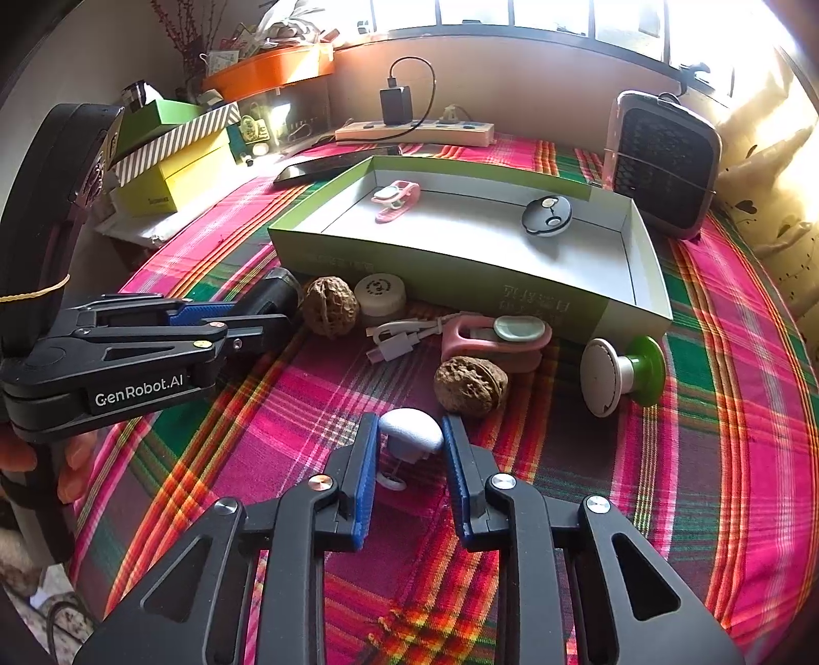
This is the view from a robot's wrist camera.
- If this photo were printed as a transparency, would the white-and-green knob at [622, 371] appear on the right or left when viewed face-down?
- Left.
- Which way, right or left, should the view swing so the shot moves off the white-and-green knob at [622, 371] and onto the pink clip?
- Left.
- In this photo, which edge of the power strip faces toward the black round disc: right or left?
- Right.
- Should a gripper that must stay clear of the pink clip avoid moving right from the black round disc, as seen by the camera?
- No.
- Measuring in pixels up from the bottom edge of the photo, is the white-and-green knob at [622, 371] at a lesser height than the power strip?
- Yes.
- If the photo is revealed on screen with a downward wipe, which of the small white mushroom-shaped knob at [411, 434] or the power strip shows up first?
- The power strip.
